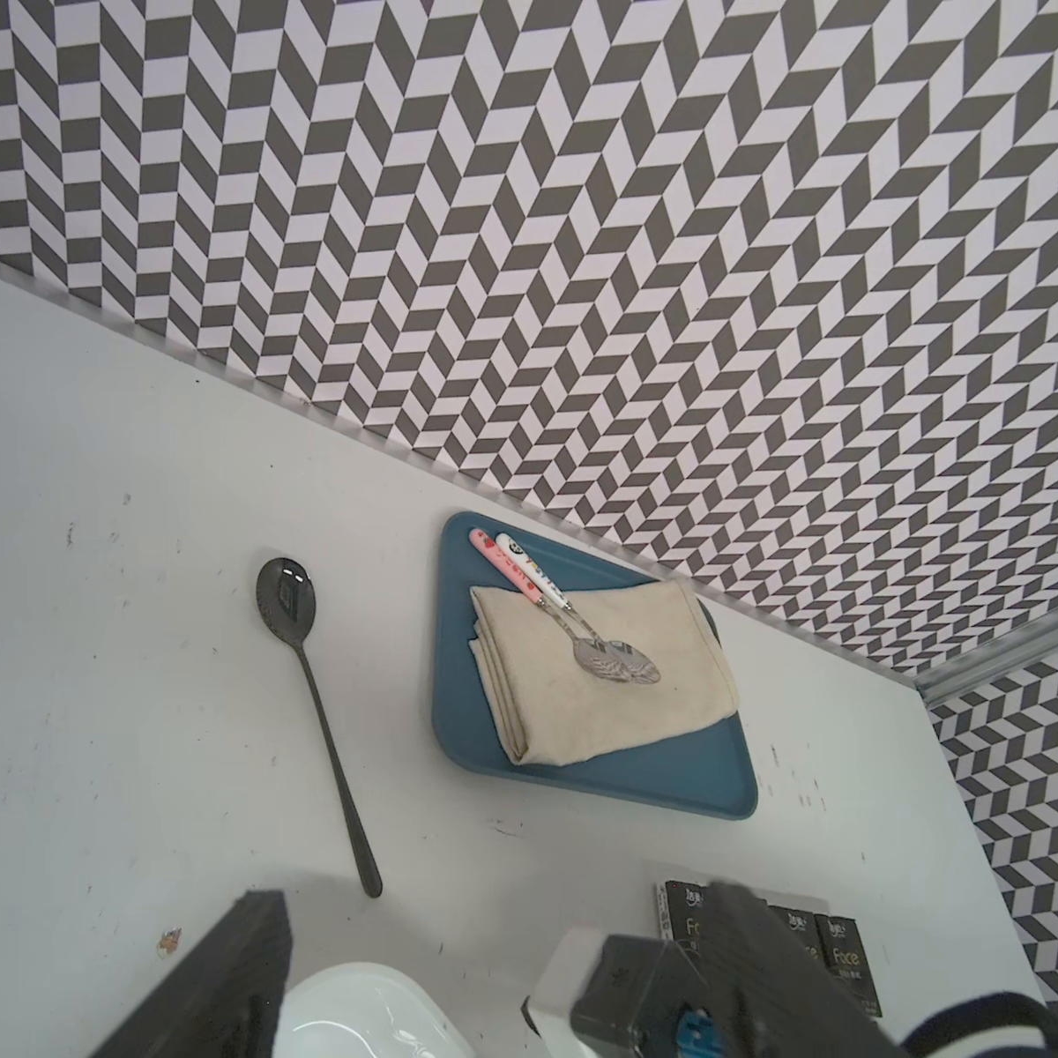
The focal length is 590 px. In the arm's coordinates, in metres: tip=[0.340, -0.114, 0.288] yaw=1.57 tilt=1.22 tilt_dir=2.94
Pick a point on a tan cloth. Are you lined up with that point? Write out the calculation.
Tan cloth: pixel (567, 714)
Where the gripper would land if it went straight down: (190, 1019)
Error right in the image ≈ 0.221 m
Error up in the image ≈ 0.179 m
Image right, in the arm's axes = (cos(yaw), sin(yaw)) = (cos(1.57), sin(1.57)) = (0.001, 1.000)
Image up, in the arm's axes = (-sin(yaw), cos(yaw)) = (-1.000, 0.001)
Move = error right × image right + error up × image up = 0.221 × (0.001, 1.000) + 0.179 × (-1.000, 0.001) = (-0.179, 0.221) m
Goal = tip + move = (0.340, -0.114) + (-0.179, 0.221) = (0.161, 0.107) m
Length of the move = √((-0.179)² + 0.221²) = 0.284 m
Lined up (within 0.02 m)? 0.284 ≥ 0.02, so no
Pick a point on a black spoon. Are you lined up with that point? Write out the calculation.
Black spoon: pixel (285, 585)
Where the gripper would land if it went straight down: (190, 1019)
Error right in the image ≈ 0.000 m
Error up in the image ≈ 0.226 m
Image right, in the arm's axes = (cos(yaw), sin(yaw)) = (cos(1.57), sin(1.57)) = (0.001, 1.000)
Image up, in the arm's axes = (-sin(yaw), cos(yaw)) = (-1.000, 0.001)
Move = error right × image right + error up × image up = 0.000 × (0.001, 1.000) + 0.226 × (-1.000, 0.001) = (-0.226, 0.000) m
Goal = tip + move = (0.340, -0.114) + (-0.226, 0.000) = (0.114, -0.114) m
Length of the move = √((-0.226)² + 0.000²) = 0.226 m
Lined up (within 0.02 m)? 0.226 ≥ 0.02, so no
